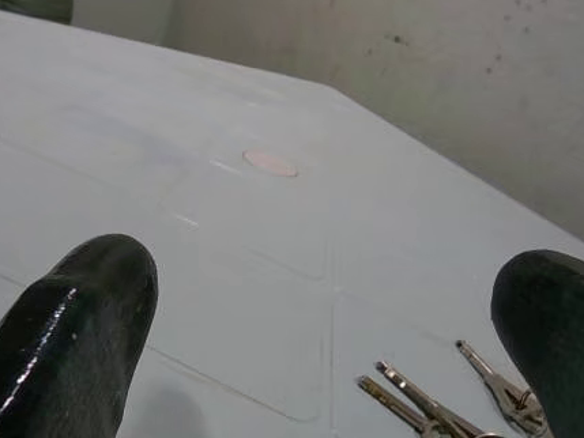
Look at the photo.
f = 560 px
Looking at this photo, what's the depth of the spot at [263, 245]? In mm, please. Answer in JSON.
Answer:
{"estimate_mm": 336}
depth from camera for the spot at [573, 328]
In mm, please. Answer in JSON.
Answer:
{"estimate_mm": 81}
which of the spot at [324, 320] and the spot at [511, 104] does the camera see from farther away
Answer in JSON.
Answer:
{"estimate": "spot at [511, 104]"}
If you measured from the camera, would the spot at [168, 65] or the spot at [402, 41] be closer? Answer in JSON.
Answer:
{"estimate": "spot at [168, 65]"}
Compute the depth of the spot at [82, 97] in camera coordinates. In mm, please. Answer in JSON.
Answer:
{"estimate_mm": 470}
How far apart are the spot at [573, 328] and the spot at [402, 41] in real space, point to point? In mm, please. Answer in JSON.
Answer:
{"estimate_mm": 1012}
